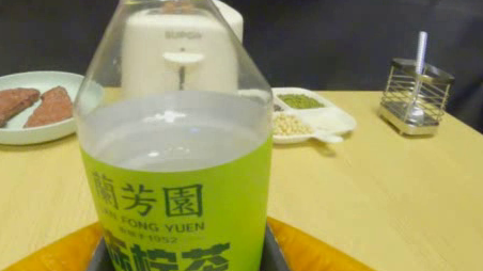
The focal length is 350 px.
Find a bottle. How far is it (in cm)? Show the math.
Location: (174, 94)
Endpoints: (78, 133), (270, 137)
Span in pixels = sqrt((270 - 78)**2 + (137 - 133)**2) = 192 px
Physical span ~ 5.8 cm
Depth = focal length * physical span / span in pixels = 350 * 5.8 / 192 = 10.6 cm
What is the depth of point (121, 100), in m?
0.10
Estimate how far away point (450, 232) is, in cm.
21.9
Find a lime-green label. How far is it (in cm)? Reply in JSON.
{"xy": [184, 219], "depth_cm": 9.3}
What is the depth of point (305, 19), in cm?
61.4
